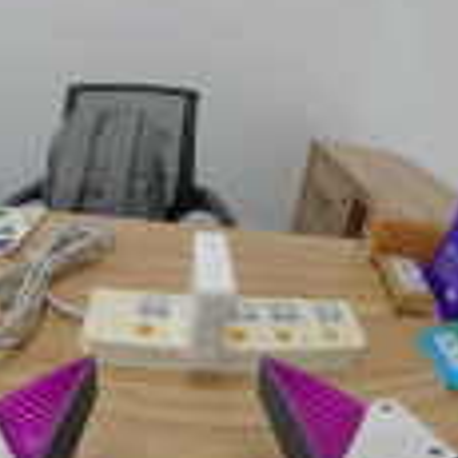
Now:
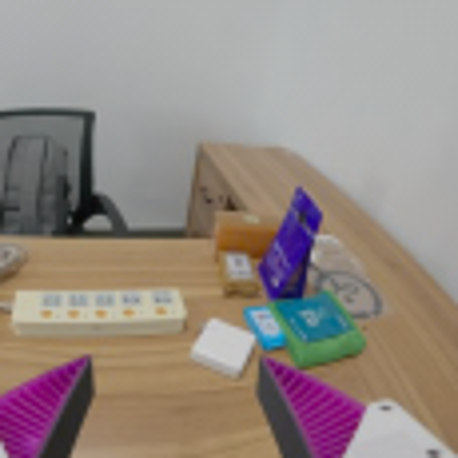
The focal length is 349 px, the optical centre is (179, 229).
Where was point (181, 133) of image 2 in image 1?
[286, 132]
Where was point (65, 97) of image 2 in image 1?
[159, 84]
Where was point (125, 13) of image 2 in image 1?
out of view
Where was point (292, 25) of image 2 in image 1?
[400, 21]
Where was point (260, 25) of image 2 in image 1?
[367, 20]
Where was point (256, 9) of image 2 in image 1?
[362, 3]
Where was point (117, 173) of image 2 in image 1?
[218, 170]
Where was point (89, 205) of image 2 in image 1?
[188, 199]
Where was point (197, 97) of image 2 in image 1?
[304, 93]
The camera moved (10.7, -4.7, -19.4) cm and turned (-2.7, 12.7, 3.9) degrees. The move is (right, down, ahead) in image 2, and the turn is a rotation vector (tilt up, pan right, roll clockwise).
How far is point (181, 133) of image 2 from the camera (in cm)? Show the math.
In image 1: (286, 132)
Lens distortion: too large to triangulate
Estimated depth ~ 178.1 cm
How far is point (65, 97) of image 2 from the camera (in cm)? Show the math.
In image 1: (159, 84)
Lens distortion: too large to triangulate
Estimated depth ~ 154.1 cm
